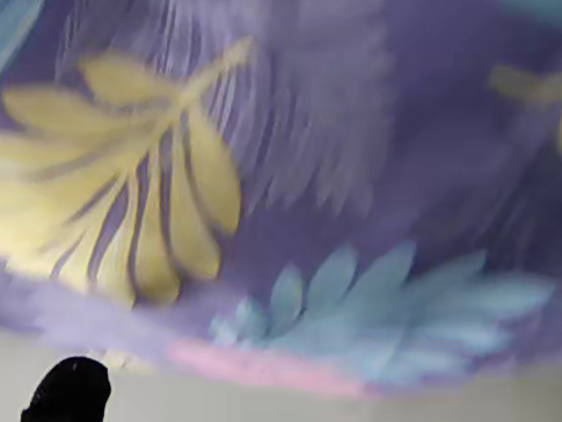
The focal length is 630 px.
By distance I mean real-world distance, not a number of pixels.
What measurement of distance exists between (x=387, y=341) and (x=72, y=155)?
11.4 centimetres

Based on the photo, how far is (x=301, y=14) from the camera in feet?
0.452

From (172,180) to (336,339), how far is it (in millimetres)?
80

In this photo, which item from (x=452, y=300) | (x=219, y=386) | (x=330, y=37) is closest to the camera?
(x=330, y=37)

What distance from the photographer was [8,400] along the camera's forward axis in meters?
0.512

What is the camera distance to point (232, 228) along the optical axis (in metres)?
0.170

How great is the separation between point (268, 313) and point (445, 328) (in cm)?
5.1

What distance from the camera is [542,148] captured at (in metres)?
0.169

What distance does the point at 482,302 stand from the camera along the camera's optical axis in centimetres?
19.6

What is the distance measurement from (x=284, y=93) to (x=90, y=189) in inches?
2.01

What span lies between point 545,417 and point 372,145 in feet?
1.436

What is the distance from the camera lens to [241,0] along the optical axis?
0.437 feet

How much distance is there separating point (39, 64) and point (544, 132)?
0.115m

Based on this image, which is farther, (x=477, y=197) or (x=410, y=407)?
(x=410, y=407)

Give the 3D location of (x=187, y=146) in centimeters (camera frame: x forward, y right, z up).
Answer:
(15.2, -2.3, 1.5)

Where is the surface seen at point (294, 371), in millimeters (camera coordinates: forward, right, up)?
(224, 4, -55)

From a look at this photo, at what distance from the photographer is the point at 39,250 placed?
0.534ft

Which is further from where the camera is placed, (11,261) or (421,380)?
(421,380)

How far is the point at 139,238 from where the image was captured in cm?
16.6

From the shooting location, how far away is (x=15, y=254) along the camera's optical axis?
0.164 meters

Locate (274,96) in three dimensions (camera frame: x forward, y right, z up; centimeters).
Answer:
(14.9, -0.2, 2.6)

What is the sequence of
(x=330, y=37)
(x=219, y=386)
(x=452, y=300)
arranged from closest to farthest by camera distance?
(x=330, y=37), (x=452, y=300), (x=219, y=386)

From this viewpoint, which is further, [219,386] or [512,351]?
[219,386]
